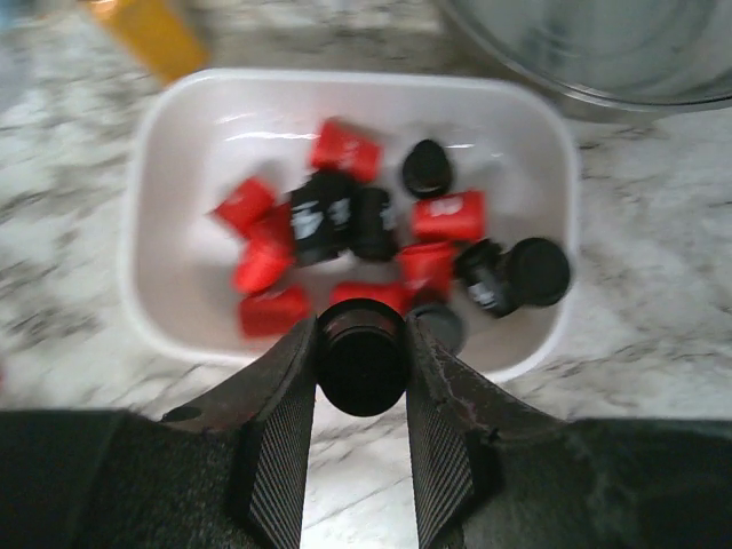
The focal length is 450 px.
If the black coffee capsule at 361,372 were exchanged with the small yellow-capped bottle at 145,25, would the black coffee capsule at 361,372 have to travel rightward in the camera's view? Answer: No
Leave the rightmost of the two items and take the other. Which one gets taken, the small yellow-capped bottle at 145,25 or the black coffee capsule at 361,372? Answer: The small yellow-capped bottle
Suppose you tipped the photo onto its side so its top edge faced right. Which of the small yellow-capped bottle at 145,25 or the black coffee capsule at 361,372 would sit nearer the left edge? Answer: The black coffee capsule
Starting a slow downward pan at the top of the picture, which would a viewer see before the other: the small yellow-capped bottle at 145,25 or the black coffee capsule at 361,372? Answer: The small yellow-capped bottle
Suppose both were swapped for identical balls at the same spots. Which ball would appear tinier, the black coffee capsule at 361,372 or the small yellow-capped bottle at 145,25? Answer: The small yellow-capped bottle
